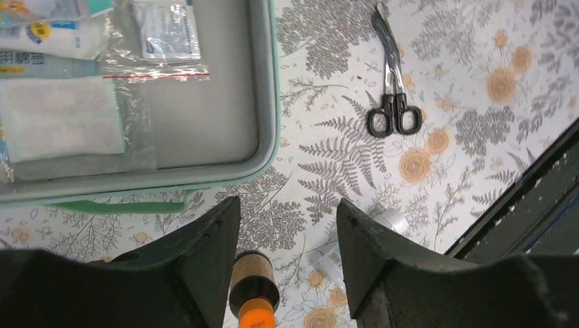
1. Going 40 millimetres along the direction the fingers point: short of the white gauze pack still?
Yep.
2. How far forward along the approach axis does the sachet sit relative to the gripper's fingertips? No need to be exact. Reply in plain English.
Approx. 182 millimetres.
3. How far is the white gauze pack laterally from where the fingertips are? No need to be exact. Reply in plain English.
About 190 millimetres to the left.
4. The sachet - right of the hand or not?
Nope.
